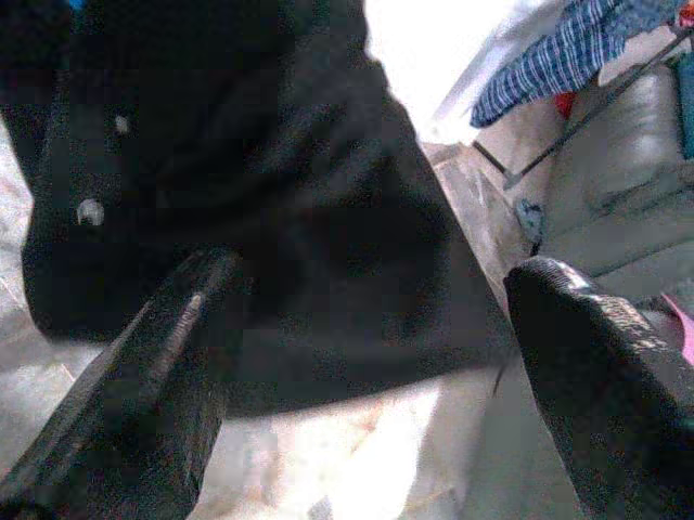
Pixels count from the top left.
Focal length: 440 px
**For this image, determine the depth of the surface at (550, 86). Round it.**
Approximately 74 cm.

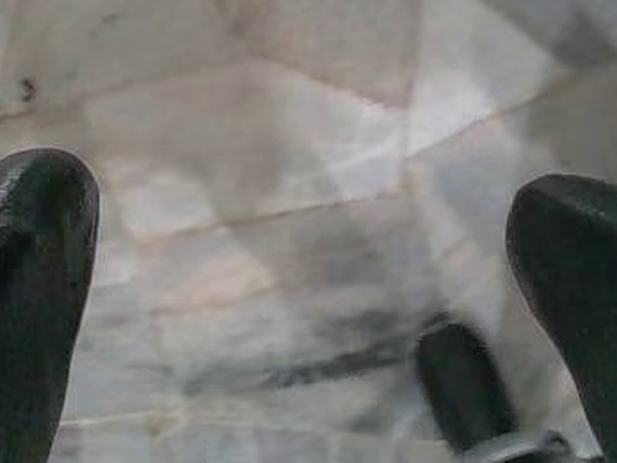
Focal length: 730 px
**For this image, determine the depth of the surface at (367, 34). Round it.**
Approximately 66 cm.

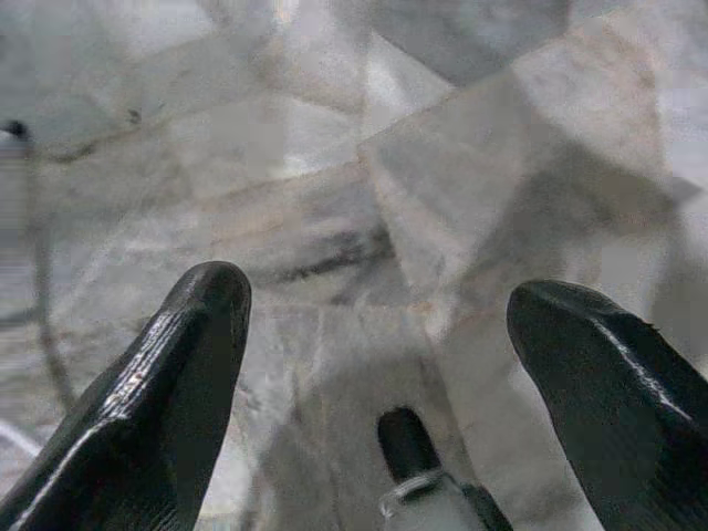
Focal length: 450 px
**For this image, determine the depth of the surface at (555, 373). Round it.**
Approximately 9 cm.

